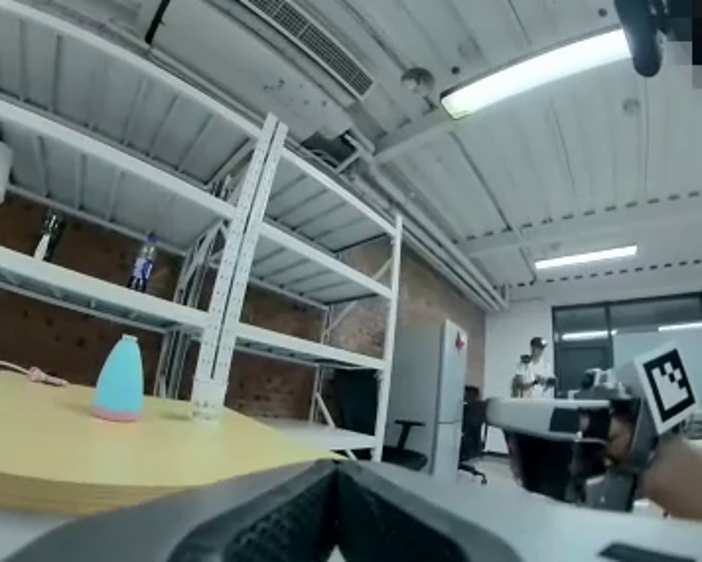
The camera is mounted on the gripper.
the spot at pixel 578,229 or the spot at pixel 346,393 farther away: the spot at pixel 578,229
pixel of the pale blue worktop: can't see any pale blue worktop
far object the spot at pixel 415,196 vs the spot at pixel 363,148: the spot at pixel 415,196
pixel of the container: 117,381
